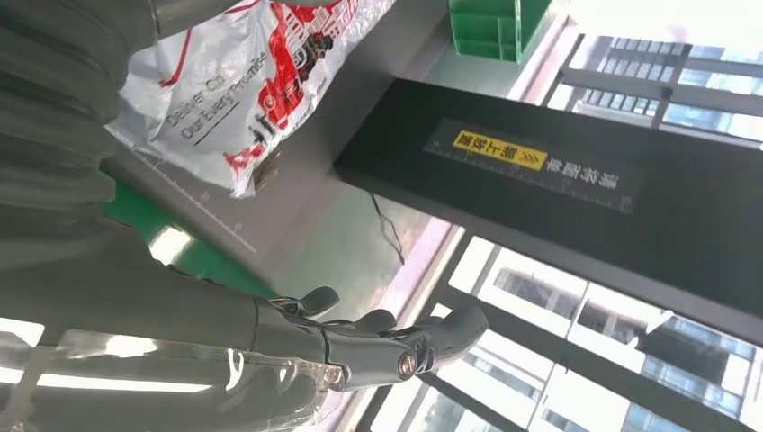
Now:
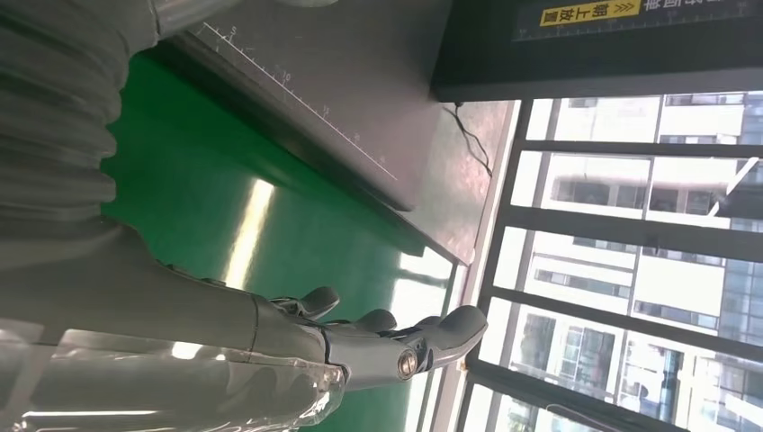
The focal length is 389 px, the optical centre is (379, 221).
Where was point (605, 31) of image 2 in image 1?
[505, 174]
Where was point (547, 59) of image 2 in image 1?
[447, 181]
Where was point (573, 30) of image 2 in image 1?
[479, 161]
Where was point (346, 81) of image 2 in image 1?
hidden
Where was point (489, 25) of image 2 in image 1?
[409, 125]
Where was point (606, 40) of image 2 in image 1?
[504, 184]
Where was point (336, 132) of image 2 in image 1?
[172, 186]
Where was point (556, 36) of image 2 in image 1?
[463, 161]
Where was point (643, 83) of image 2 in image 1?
[524, 240]
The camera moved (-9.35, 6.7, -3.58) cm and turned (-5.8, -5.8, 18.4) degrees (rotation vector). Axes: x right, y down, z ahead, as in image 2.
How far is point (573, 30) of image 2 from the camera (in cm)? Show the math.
Match in image 1: (479, 161)
Lens distortion: small
Without the rotation = (479, 161) rotated by (5.8, 5.8, -18.4) degrees = (492, 81)
Parallax in x = 492 - 573 = -81 px
Pixels from centre = 492 - 379 = 113 px
Depth = (focal length * move right - pixels from centre * move ahead) / parallax = (389 * (-9.35) - 113 * (-3.58)) / (-81) = (-3637.15 - (-404.54)) / (-81) = -3232.61 / (-81) = 39.9 cm
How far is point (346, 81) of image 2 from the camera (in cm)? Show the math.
Match in image 1: hidden, so can't triangulate
Depth by eye ≈ 33.9 cm
